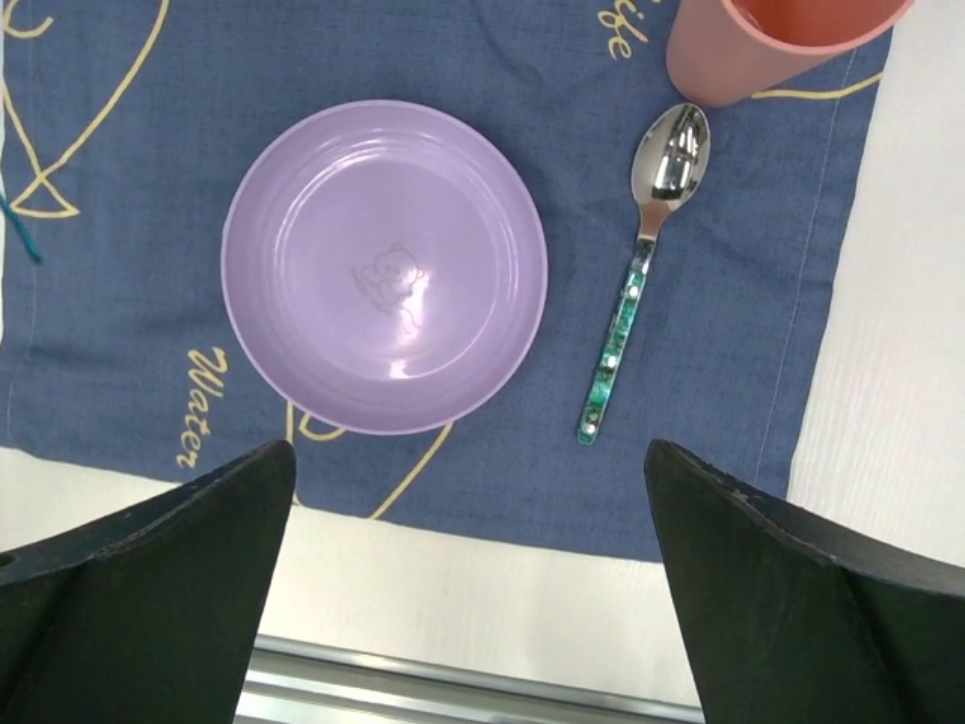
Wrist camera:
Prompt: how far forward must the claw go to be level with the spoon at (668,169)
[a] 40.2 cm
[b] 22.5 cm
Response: [b] 22.5 cm

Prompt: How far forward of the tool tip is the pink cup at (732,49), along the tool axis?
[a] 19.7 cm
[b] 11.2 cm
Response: [a] 19.7 cm

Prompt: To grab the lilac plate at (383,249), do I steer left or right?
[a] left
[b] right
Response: [a] left

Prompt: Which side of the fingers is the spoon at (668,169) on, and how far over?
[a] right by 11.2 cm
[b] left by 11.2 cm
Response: [a] right by 11.2 cm

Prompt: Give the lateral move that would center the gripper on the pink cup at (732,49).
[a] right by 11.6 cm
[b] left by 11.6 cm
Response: [a] right by 11.6 cm

